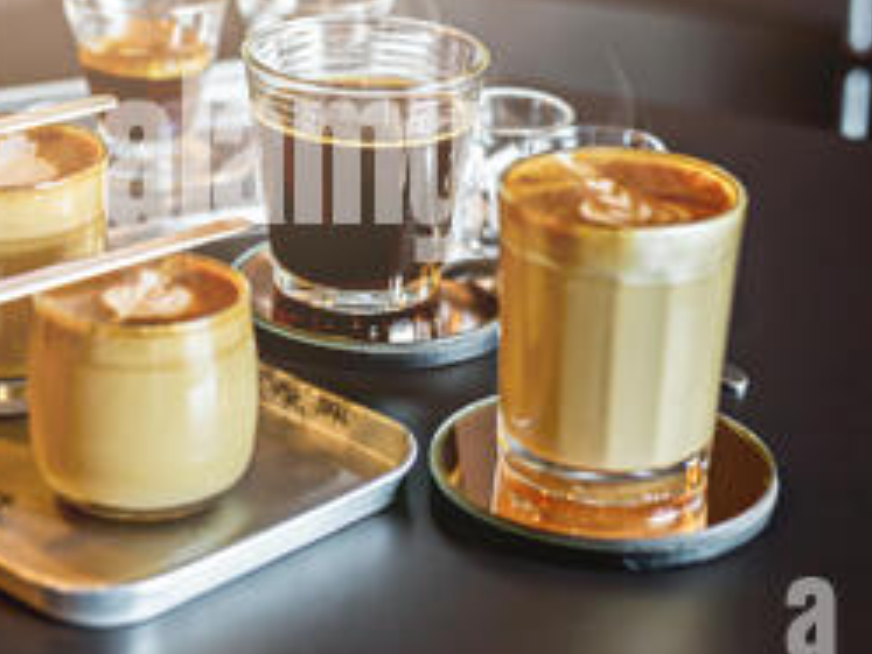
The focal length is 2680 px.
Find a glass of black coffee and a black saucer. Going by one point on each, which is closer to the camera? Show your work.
Glass of black coffee: at (362, 155), depth ≈ 93.7 cm
Black saucer: at (635, 554), depth ≈ 80.2 cm
Depths: 80.2 < 93.7
Closer: black saucer
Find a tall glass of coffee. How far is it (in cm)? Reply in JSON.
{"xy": [614, 333], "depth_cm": 81.2}
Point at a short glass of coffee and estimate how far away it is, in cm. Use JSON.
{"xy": [145, 389], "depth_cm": 78.4}
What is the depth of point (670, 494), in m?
0.835
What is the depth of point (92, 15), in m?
1.129
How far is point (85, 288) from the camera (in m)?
0.807
